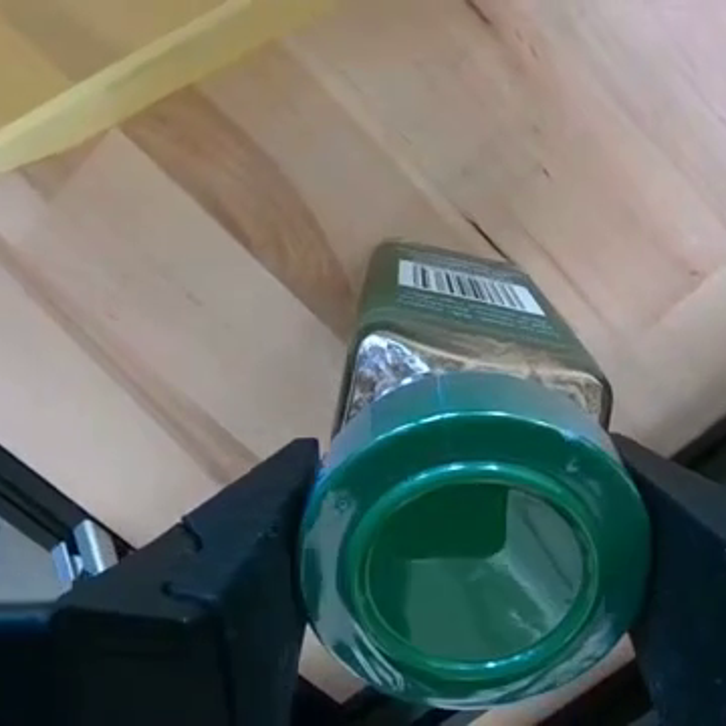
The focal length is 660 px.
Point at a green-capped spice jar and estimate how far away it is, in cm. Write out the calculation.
Position in the image: (476, 527)
Edges: (332, 449), (648, 531)
Apparent span = sqrt((648 - 332)**2 + (531 - 449)**2) = 326 px
Real span ~ 4.1 cm
Depth = focal length * real span / apparent span = 660 * 4.1 / 326 = 8.3 cm
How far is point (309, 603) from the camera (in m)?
0.083
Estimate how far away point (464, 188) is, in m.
0.171
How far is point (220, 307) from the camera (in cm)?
18.4
